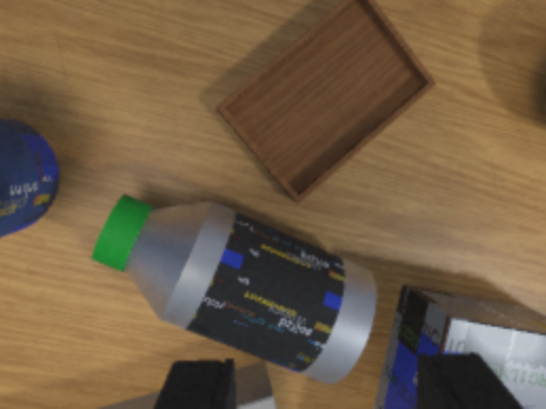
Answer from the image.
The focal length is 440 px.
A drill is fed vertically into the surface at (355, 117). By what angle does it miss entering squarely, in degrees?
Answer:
0 deg.
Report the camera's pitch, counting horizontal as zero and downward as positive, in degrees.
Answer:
80 deg.
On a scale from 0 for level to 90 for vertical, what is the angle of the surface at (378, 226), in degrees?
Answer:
0 deg.
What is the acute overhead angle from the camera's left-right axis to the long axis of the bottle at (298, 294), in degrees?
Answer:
25 deg.
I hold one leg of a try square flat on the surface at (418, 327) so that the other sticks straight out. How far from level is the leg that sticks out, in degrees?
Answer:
0 deg.
